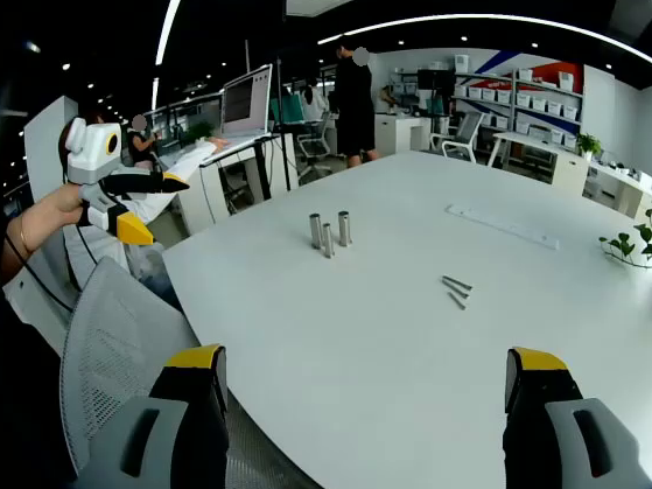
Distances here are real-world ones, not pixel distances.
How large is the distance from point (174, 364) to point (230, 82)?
1076 mm

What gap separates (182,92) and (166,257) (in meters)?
5.650

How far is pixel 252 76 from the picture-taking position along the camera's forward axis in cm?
71.0

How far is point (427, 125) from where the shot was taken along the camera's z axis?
3.568m

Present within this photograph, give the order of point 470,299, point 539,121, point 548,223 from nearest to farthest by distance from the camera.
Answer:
point 470,299, point 548,223, point 539,121

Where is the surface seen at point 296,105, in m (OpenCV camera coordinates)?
(-0.262, -1.116, 1.768)

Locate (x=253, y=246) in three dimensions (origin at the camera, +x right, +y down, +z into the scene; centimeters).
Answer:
(-15.0, 0.5, 49.9)

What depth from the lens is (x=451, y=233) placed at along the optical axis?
0.466 metres

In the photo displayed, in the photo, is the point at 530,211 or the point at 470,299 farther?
the point at 530,211

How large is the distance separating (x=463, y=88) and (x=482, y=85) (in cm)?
46.0

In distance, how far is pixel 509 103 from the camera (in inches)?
134.77

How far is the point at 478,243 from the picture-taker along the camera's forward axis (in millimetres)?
425

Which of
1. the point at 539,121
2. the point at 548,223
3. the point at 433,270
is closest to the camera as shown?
the point at 433,270

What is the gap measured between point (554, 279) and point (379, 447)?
40.5 centimetres

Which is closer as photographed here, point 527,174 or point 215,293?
point 215,293

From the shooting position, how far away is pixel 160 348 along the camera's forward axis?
0.252m

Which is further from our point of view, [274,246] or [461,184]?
[461,184]

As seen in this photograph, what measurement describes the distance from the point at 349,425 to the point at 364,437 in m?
0.020

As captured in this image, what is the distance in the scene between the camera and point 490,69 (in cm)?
350.2

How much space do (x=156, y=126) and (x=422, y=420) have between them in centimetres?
567.2

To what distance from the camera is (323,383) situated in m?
0.240

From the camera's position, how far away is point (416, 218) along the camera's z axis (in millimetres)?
533

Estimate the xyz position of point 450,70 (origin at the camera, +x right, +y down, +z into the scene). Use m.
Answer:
(1.961, -2.896, 2.940)
